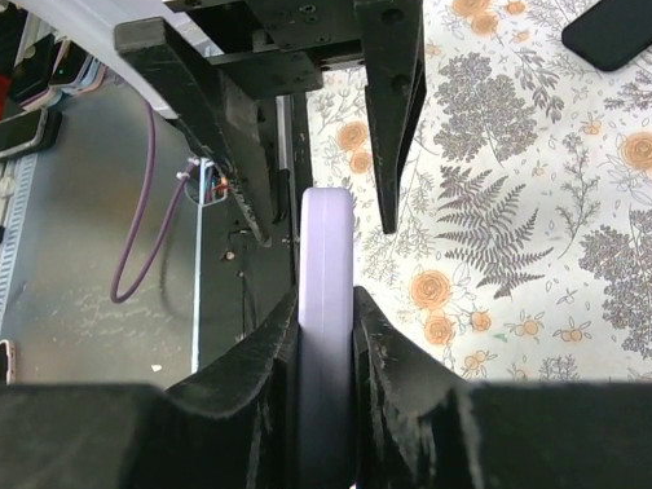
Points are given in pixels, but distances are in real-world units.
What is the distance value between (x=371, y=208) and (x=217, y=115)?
0.357 metres

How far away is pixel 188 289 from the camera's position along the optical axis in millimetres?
615

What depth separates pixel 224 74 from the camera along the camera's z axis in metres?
0.227

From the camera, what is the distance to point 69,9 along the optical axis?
41.3 cm

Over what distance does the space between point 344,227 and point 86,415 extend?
9.3 cm

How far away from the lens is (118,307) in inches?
25.61

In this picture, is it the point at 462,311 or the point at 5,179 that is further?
the point at 5,179

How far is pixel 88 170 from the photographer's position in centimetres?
78.2

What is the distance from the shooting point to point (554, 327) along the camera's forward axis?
17.32 inches

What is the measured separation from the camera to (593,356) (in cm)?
42.0

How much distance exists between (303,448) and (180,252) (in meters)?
0.568

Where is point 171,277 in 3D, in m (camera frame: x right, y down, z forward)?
(-0.192, 0.041, 0.633)

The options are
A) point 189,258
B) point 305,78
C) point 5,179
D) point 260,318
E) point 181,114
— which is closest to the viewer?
point 181,114

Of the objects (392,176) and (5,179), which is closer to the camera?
(392,176)

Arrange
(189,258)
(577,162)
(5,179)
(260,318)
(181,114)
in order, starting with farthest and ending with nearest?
(5,179) → (189,258) → (260,318) → (577,162) → (181,114)

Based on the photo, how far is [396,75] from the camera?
0.192 m

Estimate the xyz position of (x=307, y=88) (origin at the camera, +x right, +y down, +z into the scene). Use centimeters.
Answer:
(-1.0, -8.0, 25.8)

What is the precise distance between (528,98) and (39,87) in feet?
2.620

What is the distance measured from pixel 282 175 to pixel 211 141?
0.401 metres

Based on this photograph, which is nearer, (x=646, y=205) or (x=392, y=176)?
(x=392, y=176)

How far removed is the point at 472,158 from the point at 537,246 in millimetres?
118

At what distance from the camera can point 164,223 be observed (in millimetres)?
660

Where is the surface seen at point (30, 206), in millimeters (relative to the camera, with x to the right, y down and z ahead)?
(-472, -61, 806)
